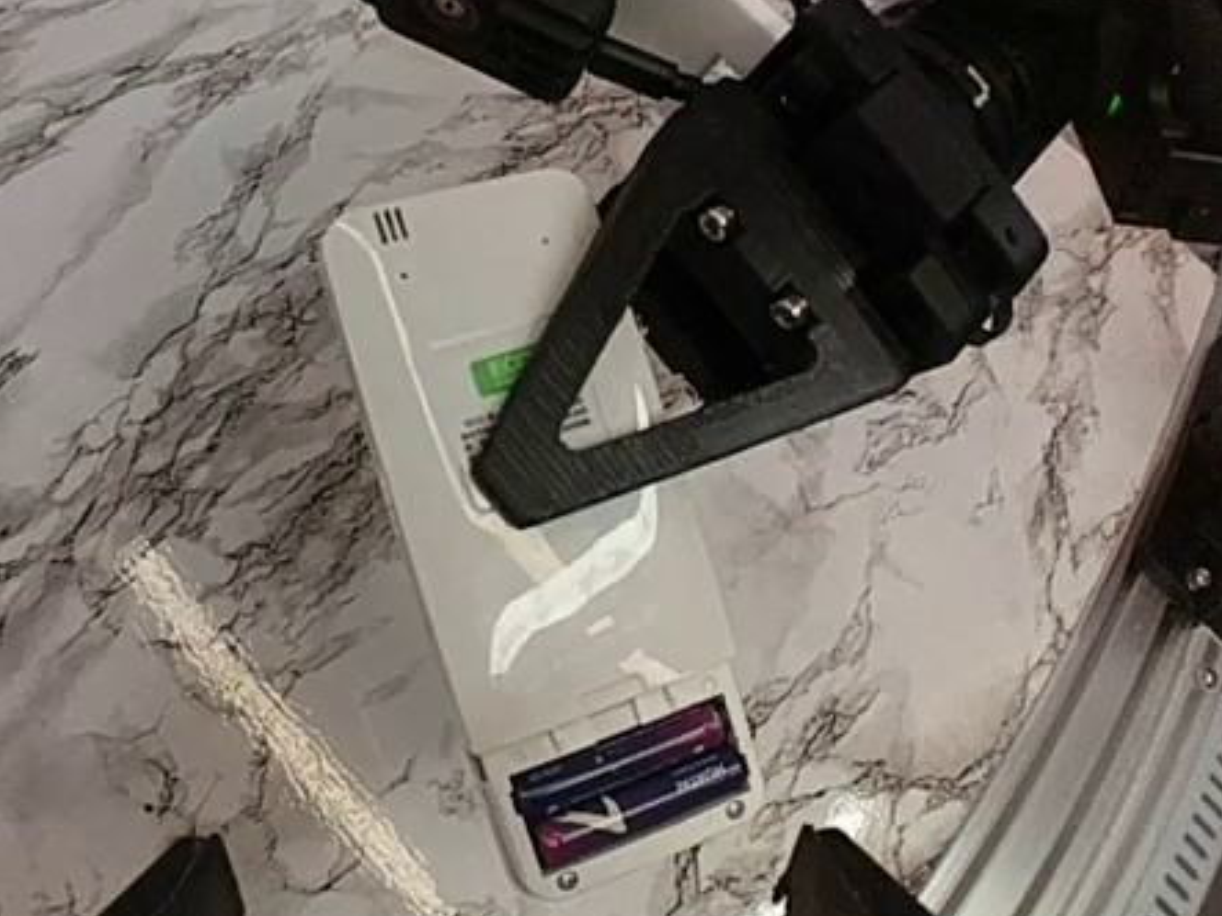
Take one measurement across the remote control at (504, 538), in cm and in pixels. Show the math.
Actual span ≈ 4.8 cm
Endpoints: (411, 568), (661, 488)
Span in pixels = √((661 − 411)² + (568 − 488)²) = 262 px
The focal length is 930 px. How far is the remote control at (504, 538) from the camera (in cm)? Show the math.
Depth = focal length × actual span ÷ span in pixels = 930 × 4.8 ÷ 262 = 17.0 cm
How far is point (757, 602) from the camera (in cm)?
33.0
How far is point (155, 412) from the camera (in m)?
0.340
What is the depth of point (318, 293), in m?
0.377
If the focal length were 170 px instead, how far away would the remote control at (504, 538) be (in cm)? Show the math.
Depth = focal length × actual span ÷ span in pixels = 170 × 4.8 ÷ 262 = 3.1 cm
